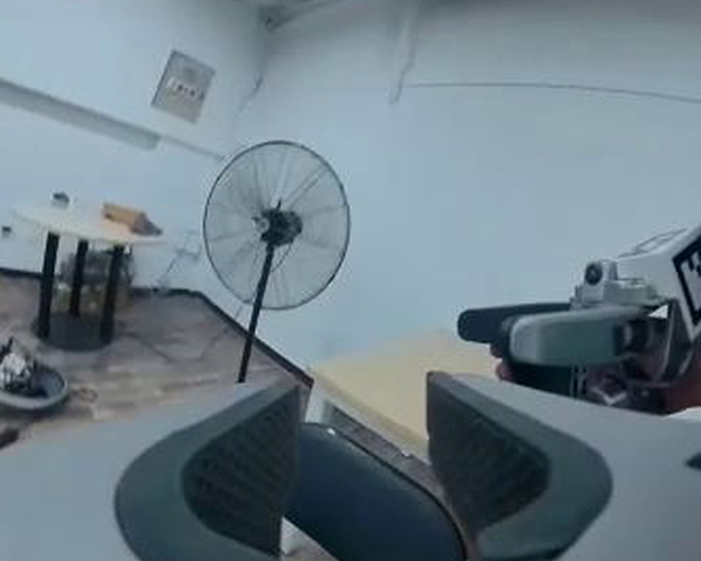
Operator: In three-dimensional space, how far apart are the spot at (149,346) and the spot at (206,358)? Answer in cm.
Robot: 40.3 centimeters or so.
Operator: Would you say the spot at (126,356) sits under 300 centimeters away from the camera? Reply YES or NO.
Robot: YES
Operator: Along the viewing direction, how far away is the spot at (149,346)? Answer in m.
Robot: Depth: 2.019 meters.
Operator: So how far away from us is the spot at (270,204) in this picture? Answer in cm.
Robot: The spot at (270,204) sits about 144.9 centimeters away.
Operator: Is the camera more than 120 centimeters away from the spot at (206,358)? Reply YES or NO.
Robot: YES
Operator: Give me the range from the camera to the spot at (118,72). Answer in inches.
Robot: That's 77.2 inches.
